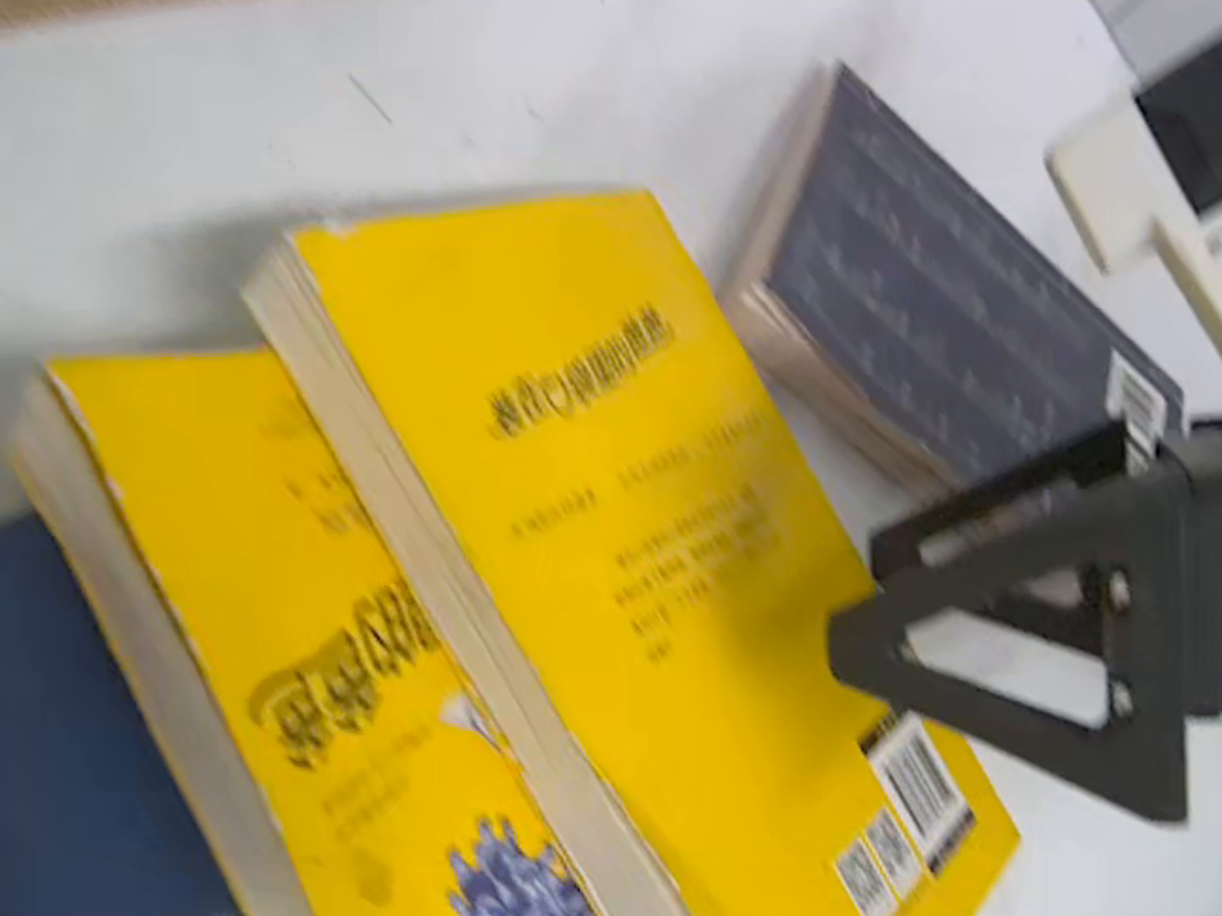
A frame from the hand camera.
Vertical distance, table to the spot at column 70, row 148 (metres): 0.000
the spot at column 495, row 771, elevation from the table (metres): 0.033
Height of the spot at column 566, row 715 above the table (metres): 0.046
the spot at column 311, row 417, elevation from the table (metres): 0.032
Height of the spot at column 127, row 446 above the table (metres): 0.050
